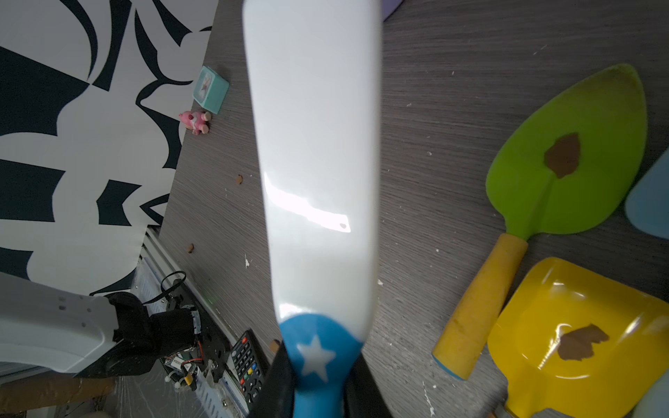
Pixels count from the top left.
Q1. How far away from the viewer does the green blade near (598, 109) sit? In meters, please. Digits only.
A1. 0.149

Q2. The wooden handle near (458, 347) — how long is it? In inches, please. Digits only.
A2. 4.0

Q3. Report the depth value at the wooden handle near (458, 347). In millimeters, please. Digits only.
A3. 162

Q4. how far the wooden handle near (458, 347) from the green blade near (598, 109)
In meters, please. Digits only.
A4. 0.170

